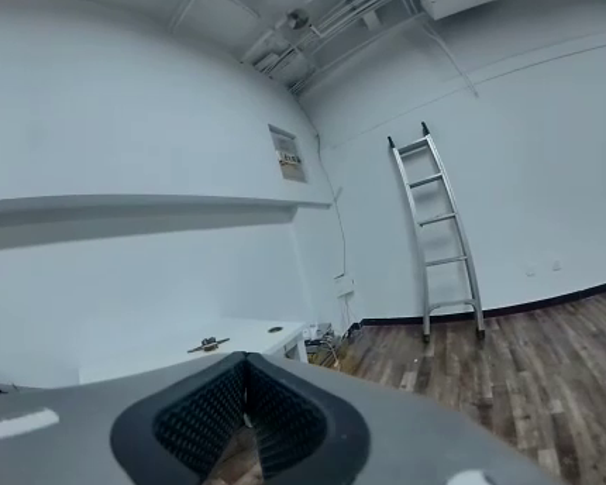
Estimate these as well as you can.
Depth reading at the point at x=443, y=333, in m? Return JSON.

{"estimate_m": 1.85}

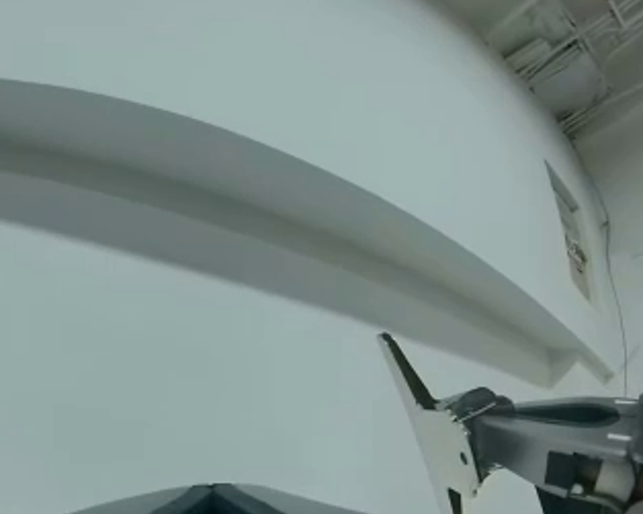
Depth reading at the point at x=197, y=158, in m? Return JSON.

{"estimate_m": 0.48}

